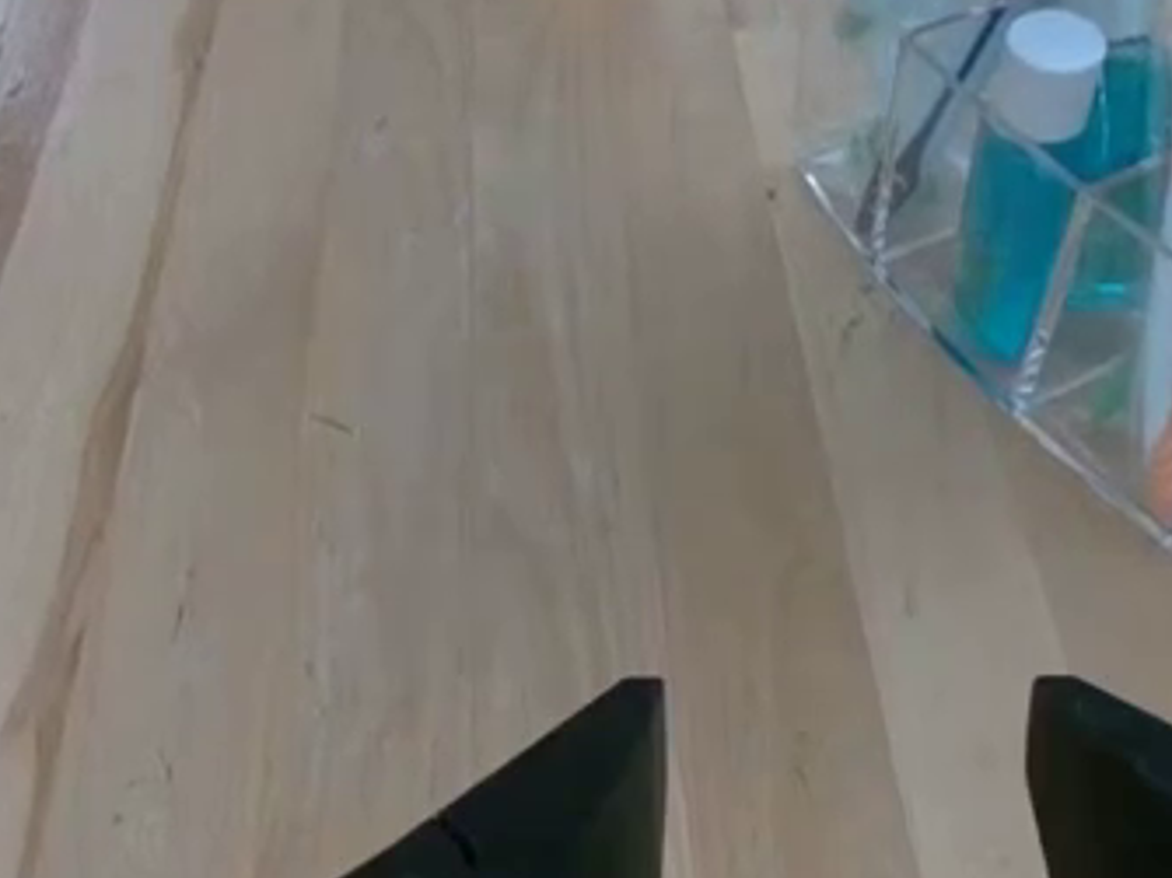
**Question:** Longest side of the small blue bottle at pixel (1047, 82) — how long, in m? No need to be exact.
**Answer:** 0.09

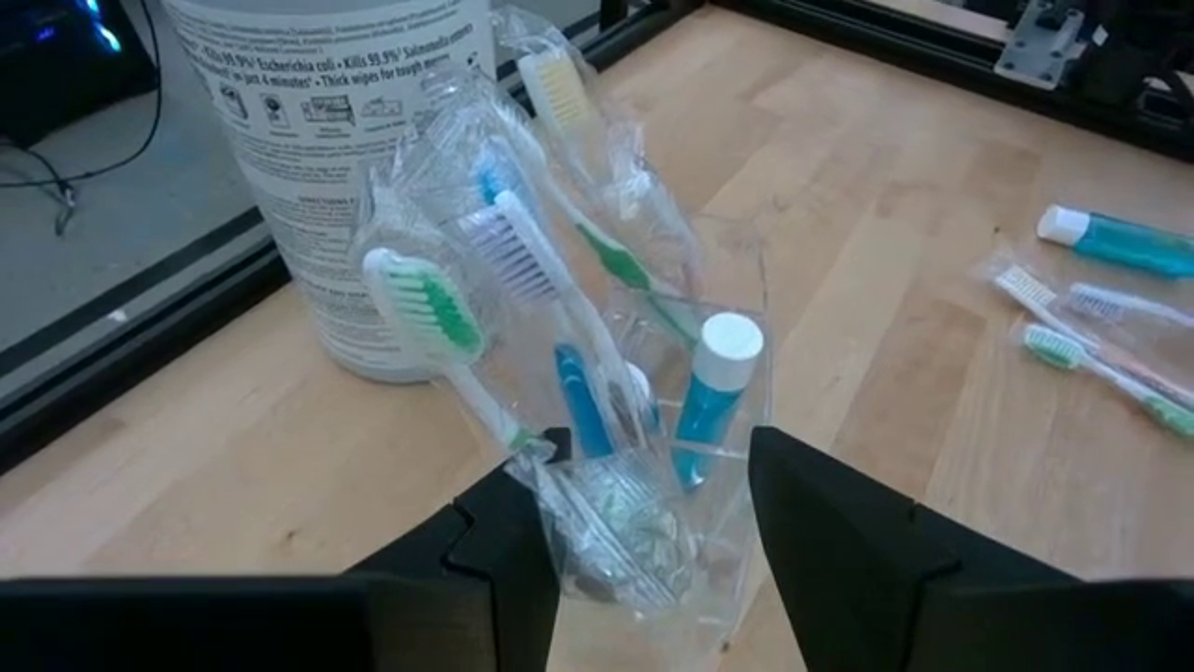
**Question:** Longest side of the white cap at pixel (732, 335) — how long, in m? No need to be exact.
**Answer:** 0.03

